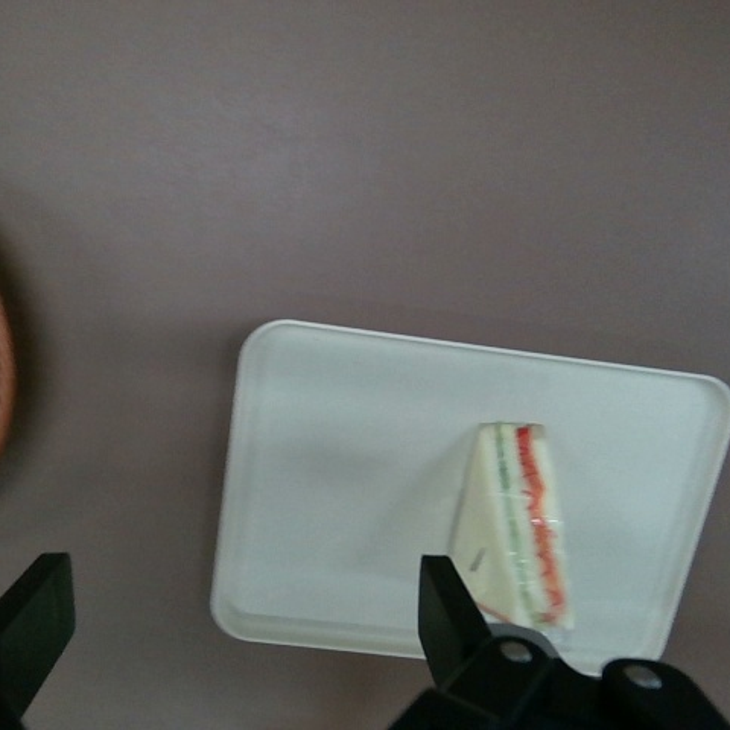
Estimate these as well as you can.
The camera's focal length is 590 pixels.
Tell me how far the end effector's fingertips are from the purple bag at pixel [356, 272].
Not visible

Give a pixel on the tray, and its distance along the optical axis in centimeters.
[336, 488], 46.1 centimetres

